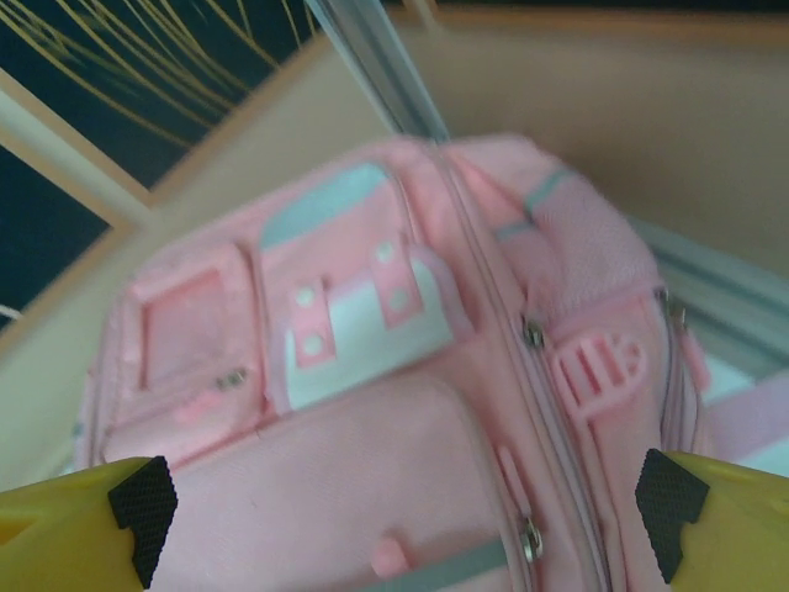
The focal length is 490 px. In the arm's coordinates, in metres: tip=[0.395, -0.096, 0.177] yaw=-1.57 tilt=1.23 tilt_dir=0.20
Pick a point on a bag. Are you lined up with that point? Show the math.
Bag: at (407, 375)
Where the gripper would land if lowered vertically: (570, 590)
Gap right in the picture ~ -0.053 m
Gap up in the picture ~ 0.097 m
Picture right, in the arm's axes = (cos(yaw), sin(yaw)) = (cos(-1.57), sin(-1.57)) = (0.001, -1.000)
Picture up, in the arm's axes = (-sin(yaw), cos(yaw)) = (1.000, 0.001)
Move = gap right * picture right + gap up * picture up = -0.053 * (0.001, -1.000) + 0.097 * (1.000, 0.001) = (0.097, 0.053) m
Target = tip + move = (0.395, -0.096) + (0.097, 0.053) = (0.492, -0.043) m
Length of the move = sqrt(0.097**2 + 0.053**2) = 0.111 m
Lined up (within 0.02 m)? 0.111 >= 0.02, so no
